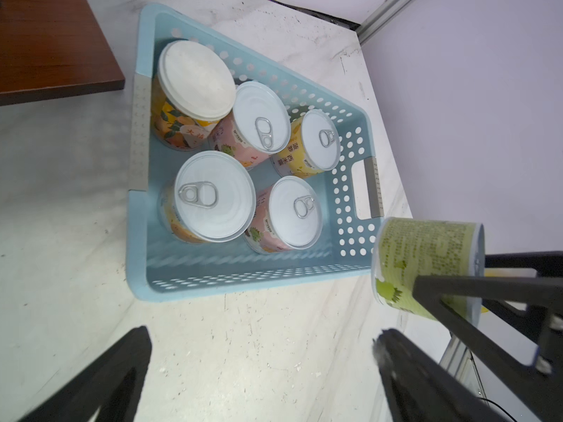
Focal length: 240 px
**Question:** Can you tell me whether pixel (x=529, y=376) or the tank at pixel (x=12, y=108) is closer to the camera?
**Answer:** Not in frame.

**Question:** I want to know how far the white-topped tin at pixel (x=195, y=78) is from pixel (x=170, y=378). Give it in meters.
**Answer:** Approx. 0.25 m.

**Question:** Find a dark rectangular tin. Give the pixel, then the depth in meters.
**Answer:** Not in view.

